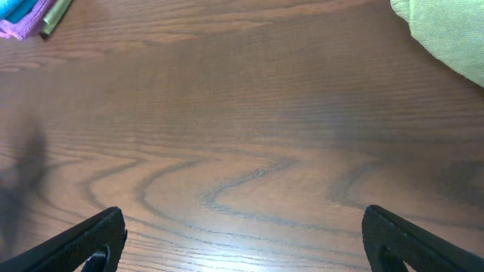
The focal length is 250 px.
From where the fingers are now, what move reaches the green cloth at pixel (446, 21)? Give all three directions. right by 191mm, up by 73mm and forward by 179mm
